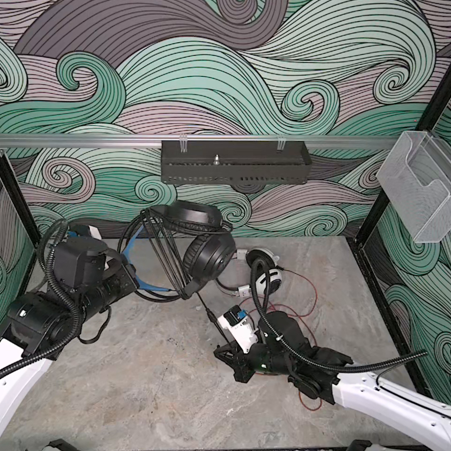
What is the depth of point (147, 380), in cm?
90.3
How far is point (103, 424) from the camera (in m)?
0.832
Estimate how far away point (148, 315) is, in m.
1.042
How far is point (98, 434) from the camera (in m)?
0.816
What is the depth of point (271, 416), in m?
0.844
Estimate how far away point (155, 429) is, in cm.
82.6
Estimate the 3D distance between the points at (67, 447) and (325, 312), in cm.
79.6
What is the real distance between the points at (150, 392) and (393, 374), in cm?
65.0
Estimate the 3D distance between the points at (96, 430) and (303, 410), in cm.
51.5
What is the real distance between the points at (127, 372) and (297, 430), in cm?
45.3
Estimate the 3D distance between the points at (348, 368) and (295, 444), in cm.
35.4
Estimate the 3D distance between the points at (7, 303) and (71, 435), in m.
0.495
